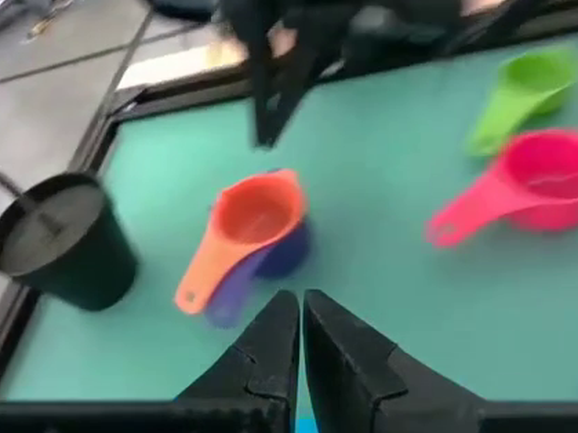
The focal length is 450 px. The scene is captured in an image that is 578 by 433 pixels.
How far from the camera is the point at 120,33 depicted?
3.150m

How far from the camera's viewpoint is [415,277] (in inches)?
14.32

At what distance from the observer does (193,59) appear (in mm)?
680

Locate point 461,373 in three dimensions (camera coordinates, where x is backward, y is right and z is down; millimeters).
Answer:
(-309, 117, 107)

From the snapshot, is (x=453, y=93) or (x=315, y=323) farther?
(x=453, y=93)

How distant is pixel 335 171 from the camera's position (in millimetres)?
463

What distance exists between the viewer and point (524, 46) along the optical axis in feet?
1.672

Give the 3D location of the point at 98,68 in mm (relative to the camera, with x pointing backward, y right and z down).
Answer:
(-2892, -1258, -980)

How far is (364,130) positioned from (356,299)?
206 millimetres

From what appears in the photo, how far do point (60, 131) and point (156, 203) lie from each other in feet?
7.781

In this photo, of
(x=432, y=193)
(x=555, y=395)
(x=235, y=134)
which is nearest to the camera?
(x=555, y=395)

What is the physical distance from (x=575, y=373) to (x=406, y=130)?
27.0 centimetres

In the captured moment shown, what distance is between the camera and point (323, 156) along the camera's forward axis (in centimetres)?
48.2

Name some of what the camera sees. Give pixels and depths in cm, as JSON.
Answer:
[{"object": "purple cup", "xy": [276, 259], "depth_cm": 38.1}, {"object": "orange cup", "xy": [248, 226], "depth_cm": 41.1}, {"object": "black plant pot", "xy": [62, 240], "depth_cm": 37.1}]

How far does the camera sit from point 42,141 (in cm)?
250.0

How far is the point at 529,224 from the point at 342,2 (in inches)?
9.17

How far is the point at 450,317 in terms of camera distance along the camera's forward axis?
33.6 centimetres

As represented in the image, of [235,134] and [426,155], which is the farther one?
[235,134]
